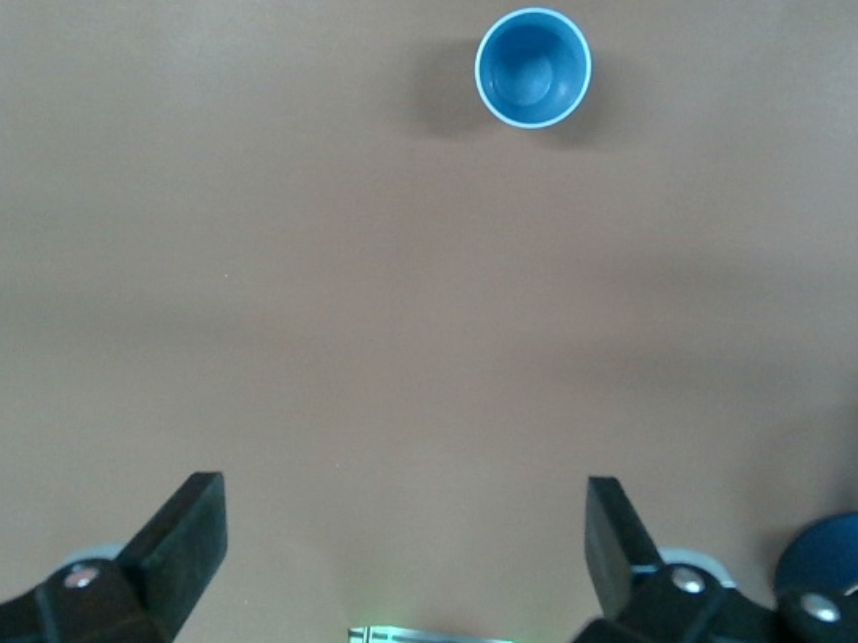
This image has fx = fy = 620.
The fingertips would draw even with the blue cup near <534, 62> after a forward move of 37 cm.
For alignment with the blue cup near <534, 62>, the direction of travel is right.
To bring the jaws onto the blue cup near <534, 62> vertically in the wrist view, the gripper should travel 19 cm up.
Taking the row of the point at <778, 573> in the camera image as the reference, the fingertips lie above it.
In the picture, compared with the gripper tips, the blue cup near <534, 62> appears higher.
